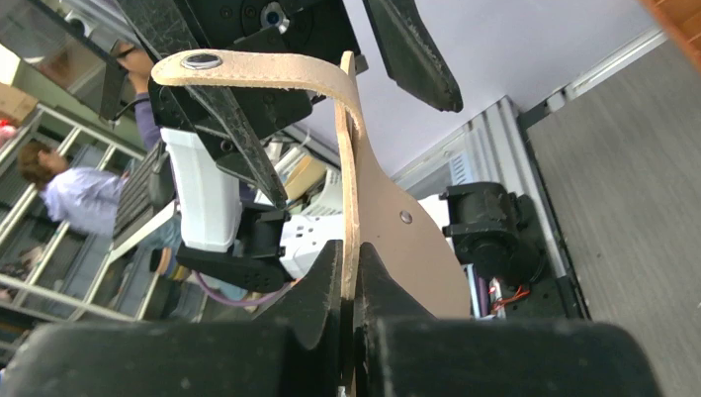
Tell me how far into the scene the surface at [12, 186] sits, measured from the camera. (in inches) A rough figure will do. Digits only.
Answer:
134
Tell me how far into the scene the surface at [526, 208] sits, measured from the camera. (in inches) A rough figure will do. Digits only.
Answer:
22
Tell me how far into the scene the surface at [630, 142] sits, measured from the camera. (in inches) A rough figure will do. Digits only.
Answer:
19
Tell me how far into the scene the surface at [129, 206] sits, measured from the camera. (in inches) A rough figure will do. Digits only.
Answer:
32
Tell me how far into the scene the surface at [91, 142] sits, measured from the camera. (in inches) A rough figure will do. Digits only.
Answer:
152
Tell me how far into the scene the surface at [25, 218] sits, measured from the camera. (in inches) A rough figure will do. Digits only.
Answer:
131
